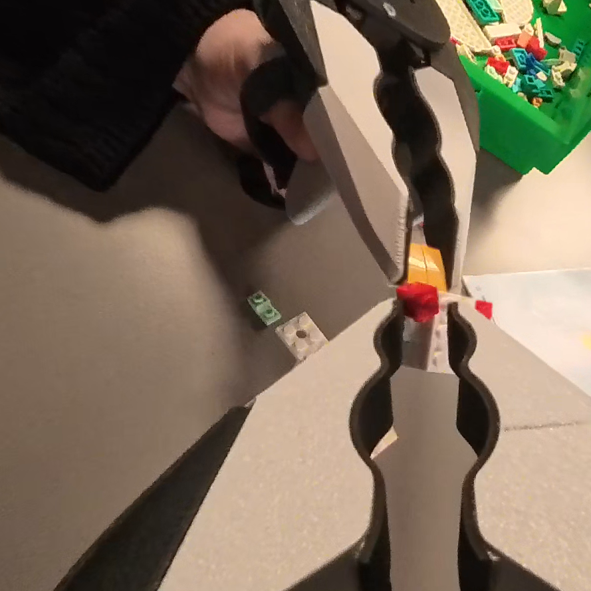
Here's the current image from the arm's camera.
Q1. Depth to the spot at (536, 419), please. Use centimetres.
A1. 8.3

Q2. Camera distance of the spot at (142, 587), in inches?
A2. 2.7

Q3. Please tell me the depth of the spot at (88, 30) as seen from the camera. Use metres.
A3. 0.281

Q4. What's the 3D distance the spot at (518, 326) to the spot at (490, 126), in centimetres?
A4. 12.7

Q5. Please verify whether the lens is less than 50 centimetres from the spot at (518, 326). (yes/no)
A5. yes

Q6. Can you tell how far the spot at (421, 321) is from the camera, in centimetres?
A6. 14.8

